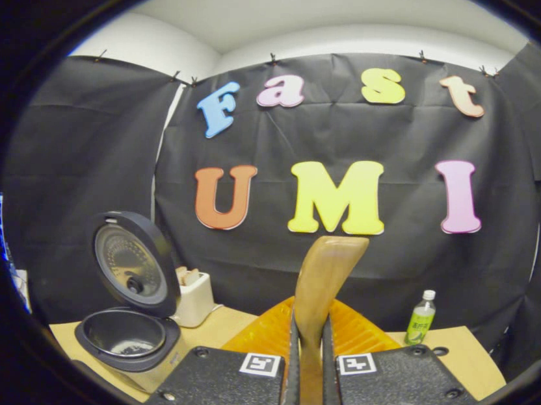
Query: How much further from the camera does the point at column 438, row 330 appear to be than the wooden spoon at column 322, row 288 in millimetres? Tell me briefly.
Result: 297 mm behind.
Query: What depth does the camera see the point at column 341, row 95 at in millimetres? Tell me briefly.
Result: 782 mm, roughly.
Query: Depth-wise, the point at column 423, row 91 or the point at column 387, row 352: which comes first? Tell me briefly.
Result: The point at column 387, row 352, it seems.
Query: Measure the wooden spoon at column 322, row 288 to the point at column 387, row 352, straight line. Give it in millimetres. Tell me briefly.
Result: Around 48 mm, point to point.
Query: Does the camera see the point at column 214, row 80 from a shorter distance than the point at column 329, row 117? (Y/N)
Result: N
